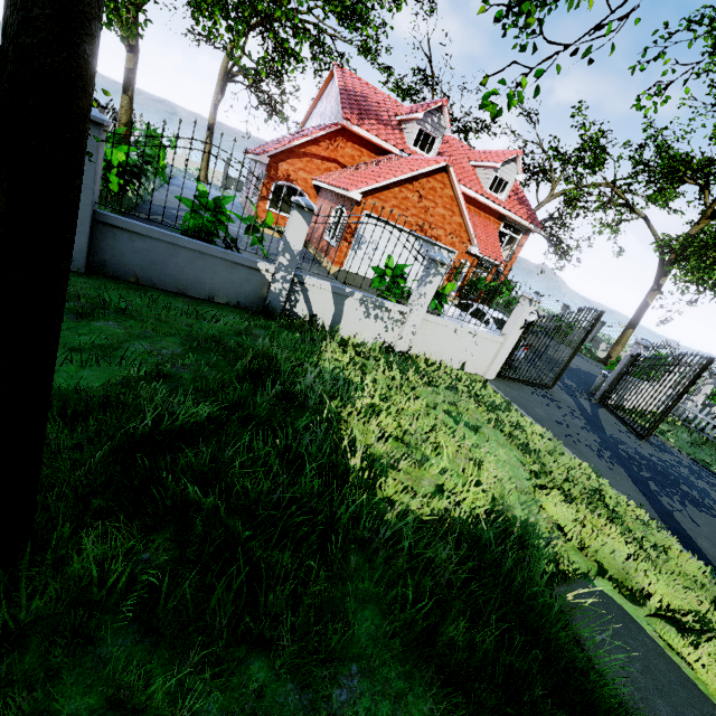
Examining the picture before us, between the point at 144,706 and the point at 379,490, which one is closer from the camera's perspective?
the point at 144,706

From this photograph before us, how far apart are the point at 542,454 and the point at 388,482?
409 centimetres

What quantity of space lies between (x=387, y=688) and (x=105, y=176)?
14.0 meters

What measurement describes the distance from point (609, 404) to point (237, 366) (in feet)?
43.9

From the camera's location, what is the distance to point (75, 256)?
5.77 meters

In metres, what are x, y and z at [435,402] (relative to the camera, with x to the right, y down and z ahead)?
(1.38, 0.79, 6.38)

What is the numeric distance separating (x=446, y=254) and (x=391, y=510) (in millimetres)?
15596

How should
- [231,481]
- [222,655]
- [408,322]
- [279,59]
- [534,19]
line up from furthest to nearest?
[279,59] > [408,322] > [534,19] > [231,481] > [222,655]

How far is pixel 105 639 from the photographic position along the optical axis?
1930 millimetres

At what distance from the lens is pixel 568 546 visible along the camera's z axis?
4.71m

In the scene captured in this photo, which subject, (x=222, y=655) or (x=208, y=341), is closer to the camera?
(x=222, y=655)

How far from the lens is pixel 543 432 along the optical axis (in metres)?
8.09

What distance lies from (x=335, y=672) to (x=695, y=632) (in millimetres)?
4631

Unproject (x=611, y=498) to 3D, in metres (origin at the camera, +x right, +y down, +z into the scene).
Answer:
(4.52, 2.51, 6.39)

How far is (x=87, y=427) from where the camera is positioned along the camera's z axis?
3.10 meters

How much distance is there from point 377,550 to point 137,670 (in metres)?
1.80

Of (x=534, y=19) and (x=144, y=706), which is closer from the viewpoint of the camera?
(x=144, y=706)

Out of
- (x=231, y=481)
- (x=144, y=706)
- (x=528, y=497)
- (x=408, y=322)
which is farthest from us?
(x=408, y=322)

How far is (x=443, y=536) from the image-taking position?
11.7 feet

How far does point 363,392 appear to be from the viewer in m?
5.50

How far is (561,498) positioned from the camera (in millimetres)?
5477

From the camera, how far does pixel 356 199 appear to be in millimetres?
14477

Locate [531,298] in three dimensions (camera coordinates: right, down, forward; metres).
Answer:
(4.61, -1.58, 9.48)
